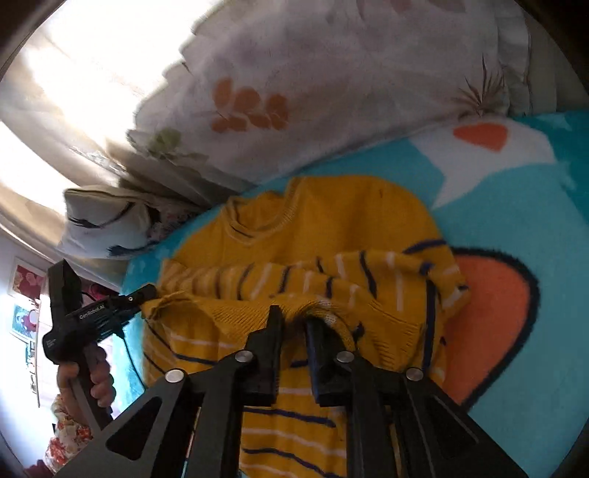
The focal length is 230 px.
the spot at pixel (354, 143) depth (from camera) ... 199 millimeters
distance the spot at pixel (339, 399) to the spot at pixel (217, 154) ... 254 millimeters
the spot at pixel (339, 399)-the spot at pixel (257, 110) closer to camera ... the spot at pixel (339, 399)
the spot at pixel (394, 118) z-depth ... 158 millimeters
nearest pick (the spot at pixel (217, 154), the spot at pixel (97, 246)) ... the spot at pixel (217, 154)
